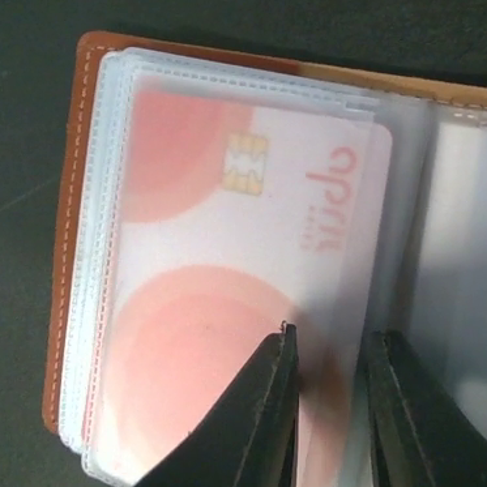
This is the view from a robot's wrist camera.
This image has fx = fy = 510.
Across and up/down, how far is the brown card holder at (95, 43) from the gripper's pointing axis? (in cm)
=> left by 6.0 cm, then up by 4.7 cm
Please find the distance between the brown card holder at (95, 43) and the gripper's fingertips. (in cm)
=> approx 9.5 cm
